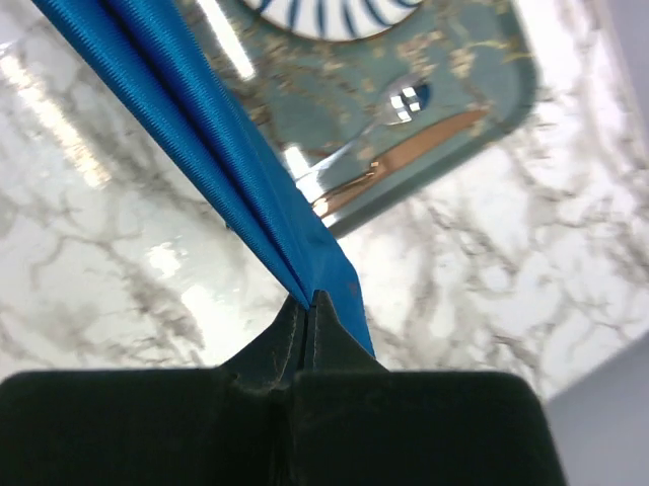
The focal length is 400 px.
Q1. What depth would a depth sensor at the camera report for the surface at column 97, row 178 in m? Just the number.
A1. 0.336

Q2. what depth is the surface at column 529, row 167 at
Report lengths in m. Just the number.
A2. 0.402

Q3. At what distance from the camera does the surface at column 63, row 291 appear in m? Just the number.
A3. 0.352

